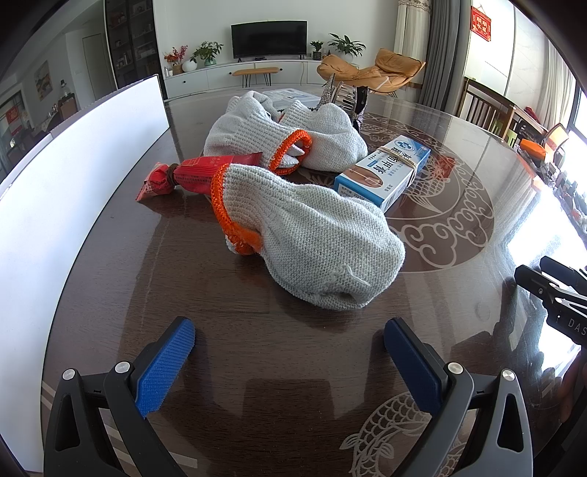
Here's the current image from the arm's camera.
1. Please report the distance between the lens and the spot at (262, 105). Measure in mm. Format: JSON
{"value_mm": 202}
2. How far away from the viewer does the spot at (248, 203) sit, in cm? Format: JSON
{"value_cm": 11.5}
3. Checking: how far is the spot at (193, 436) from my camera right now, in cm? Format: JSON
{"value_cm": 7.6}
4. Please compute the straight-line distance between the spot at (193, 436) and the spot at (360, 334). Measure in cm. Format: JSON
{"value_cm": 10.1}
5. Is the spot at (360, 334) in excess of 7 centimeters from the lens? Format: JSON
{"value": true}
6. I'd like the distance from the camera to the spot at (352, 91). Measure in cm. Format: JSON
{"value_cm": 19.1}
